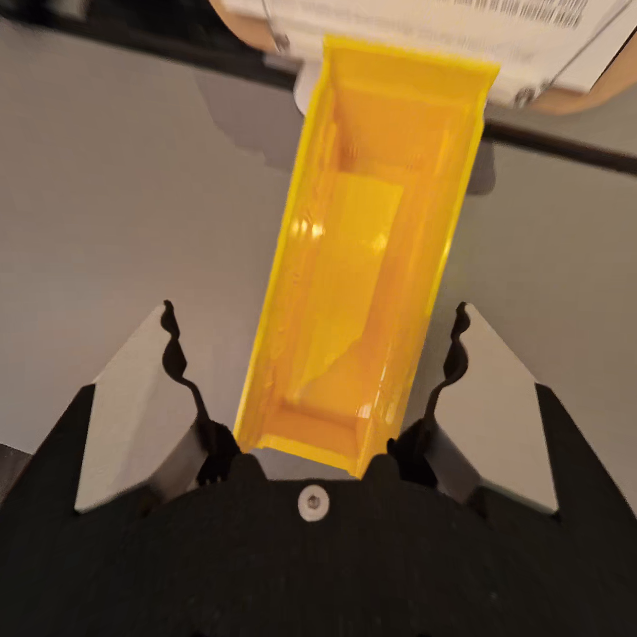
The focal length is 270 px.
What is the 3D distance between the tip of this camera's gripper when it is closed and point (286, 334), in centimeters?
10.2

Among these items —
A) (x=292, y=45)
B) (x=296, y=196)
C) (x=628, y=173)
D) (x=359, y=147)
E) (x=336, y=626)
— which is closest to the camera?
(x=336, y=626)

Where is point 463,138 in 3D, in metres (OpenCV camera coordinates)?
(0.103, -0.127, 0.189)

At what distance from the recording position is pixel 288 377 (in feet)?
0.95

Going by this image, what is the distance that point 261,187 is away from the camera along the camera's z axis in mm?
350

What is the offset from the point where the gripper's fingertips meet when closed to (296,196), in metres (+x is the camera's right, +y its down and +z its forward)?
(-0.015, -0.070, 0.035)

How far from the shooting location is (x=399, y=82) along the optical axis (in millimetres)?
193

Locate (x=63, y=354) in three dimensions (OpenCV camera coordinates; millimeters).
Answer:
(-361, 51, 378)

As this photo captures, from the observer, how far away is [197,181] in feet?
1.17

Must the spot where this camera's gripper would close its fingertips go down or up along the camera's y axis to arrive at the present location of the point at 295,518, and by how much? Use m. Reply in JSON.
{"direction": "down", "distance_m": 0.051}

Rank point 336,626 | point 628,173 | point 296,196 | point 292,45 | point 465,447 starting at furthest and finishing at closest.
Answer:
1. point 628,173
2. point 292,45
3. point 296,196
4. point 465,447
5. point 336,626

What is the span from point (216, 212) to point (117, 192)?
0.462ft

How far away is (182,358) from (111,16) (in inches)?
20.90

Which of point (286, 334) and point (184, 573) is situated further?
point (286, 334)

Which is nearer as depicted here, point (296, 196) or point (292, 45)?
point (296, 196)

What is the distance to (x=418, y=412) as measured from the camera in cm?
34.6

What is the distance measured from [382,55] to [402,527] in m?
0.25

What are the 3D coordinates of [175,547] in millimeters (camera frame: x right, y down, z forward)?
(-24, 38, 44)

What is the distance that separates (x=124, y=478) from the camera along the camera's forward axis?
0.187 ft

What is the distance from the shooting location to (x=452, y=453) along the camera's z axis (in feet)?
0.20

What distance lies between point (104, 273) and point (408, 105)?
1.355ft

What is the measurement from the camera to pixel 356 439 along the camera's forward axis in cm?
26.4

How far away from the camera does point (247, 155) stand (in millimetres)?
349

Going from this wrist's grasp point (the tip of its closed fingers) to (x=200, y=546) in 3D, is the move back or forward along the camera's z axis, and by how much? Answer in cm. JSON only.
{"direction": "back", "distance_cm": 10.8}

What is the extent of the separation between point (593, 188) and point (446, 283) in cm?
20.3

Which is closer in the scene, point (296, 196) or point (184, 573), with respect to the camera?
point (184, 573)
